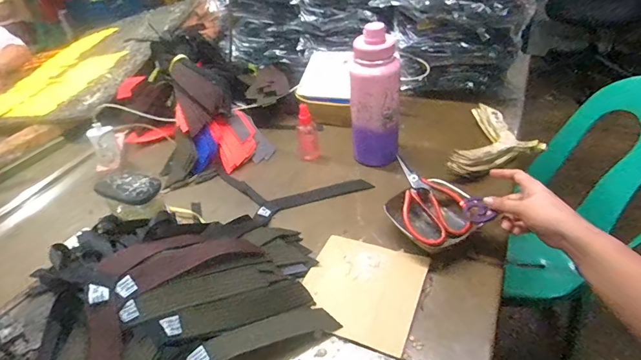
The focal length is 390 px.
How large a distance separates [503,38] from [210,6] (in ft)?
2.64

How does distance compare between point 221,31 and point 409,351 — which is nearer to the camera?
point 409,351

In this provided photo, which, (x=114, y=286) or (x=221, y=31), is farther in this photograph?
(x=221, y=31)

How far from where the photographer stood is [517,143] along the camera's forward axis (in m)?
0.74

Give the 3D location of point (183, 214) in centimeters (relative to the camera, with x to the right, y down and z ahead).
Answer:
(-24.6, 6.2, 70.1)

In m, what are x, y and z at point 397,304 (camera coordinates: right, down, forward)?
(0.102, 0.167, 0.521)

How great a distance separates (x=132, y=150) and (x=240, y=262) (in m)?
0.54

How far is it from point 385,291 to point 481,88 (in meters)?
0.62

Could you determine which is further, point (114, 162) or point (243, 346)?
point (114, 162)

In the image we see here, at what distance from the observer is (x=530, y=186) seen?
1.685 ft

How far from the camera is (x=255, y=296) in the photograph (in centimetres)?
51.6

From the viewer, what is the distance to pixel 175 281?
0.49m

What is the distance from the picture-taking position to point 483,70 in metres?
0.89

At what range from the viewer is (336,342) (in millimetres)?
490

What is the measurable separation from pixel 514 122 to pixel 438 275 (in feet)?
1.69

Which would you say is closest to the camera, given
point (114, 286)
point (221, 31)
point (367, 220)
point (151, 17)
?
point (114, 286)

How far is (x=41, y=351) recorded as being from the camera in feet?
1.57

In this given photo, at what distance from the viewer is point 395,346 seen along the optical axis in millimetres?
481

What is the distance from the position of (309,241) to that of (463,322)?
0.852ft

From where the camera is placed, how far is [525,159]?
71.9cm

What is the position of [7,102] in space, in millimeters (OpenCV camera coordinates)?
(-939, -232, 1174)

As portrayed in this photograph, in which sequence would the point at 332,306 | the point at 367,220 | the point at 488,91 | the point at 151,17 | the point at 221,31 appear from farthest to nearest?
1. the point at 151,17
2. the point at 221,31
3. the point at 488,91
4. the point at 367,220
5. the point at 332,306

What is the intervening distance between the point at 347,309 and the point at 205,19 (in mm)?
1071
